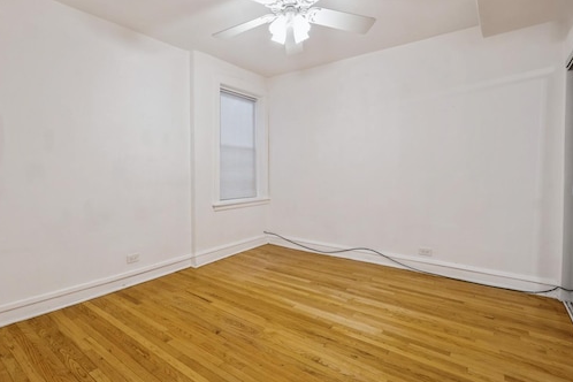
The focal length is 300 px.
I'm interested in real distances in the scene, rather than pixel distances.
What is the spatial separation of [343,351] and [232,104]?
128 inches

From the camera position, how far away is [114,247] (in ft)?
8.53

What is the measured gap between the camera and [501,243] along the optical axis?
9.84 feet

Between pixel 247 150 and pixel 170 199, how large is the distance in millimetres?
1520

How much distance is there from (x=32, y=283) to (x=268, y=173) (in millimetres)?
3059

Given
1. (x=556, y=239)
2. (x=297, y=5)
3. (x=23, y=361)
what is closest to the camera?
(x=23, y=361)

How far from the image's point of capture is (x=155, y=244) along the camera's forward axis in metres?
2.97

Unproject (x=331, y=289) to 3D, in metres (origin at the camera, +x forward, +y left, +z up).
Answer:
(2.81, -0.40, -0.91)

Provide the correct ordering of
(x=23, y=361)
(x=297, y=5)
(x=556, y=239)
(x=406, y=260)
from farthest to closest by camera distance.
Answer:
(x=406, y=260) > (x=556, y=239) > (x=297, y=5) > (x=23, y=361)

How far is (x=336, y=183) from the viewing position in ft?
12.7

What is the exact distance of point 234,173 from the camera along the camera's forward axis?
4.05 metres

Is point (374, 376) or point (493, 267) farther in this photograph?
point (493, 267)

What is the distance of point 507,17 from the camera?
2.57m

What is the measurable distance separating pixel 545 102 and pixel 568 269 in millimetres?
1405

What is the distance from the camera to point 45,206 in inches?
83.3

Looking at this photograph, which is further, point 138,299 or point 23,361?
point 138,299

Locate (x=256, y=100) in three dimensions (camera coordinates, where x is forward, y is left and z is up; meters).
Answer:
(4.36, 0.48, 1.35)

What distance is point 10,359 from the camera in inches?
62.2

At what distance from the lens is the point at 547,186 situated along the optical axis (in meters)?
2.83

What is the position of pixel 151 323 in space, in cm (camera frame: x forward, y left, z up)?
(206, 98, -96)

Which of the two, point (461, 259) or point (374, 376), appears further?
point (461, 259)

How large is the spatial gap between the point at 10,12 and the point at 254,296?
9.40 ft

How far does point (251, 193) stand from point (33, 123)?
2754mm
